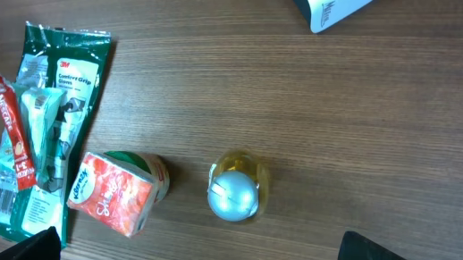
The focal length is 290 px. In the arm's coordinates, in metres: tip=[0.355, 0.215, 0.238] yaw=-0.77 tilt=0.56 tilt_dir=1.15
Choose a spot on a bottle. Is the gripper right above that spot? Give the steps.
Bottle: at (239, 183)
Going straight down, the gripper lands at: (228, 209)
Offset right in the picture ~ 0.006 m
Offset up in the picture ~ 0.015 m
Picture right, in the arm's axes = (cos(yaw), sin(yaw)) = (cos(-0.77), sin(-0.77)) = (0.718, -0.696)
Picture up, in the arm's axes = (-sin(yaw), cos(yaw)) = (0.696, 0.718)
Move = offset right * picture right + offset up * picture up = 0.006 * (0.718, -0.696) + 0.015 * (0.696, 0.718) = (0.015, 0.007) m
New position = tip + move = (0.355, 0.215) + (0.015, 0.007) = (0.370, 0.222) m
Length of the move = sqrt(0.015**2 + 0.007**2) = 0.017 m
Lined up (within 0.02 m)? 0.017 < 0.02, so yes
